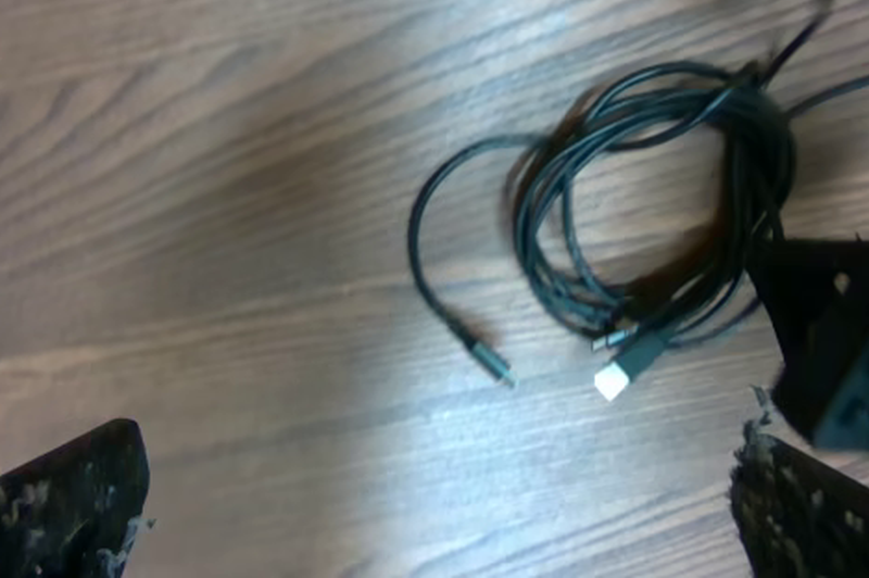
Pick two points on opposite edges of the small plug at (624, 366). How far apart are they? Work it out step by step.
Real size ≈ 5.0 cm
Opposite edges: (599, 391), (666, 328)
Size in pixels = sqrt((666 - 599)^2 + (391 - 328)^2) = 92 px
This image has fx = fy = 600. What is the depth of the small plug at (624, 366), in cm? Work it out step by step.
Distance = focal length * real size / size in pixels = 600 * 5.0 / 92 = 32.6 cm
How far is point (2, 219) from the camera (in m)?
0.284
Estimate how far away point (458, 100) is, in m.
0.284
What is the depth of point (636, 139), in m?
0.294
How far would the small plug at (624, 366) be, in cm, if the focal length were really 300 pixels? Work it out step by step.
Distance = focal length * real size / size in pixels = 300 * 5.0 / 92 = 16.3 cm
